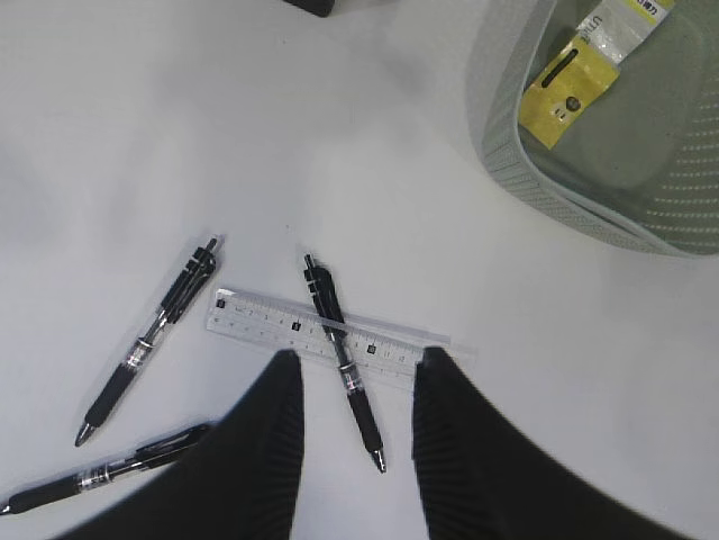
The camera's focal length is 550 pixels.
- left or right to line up w/ the ruler?
= right
- how much further forward from the fingertips to the ruler
Give it in cm. Leave out the unit.
= 19.8
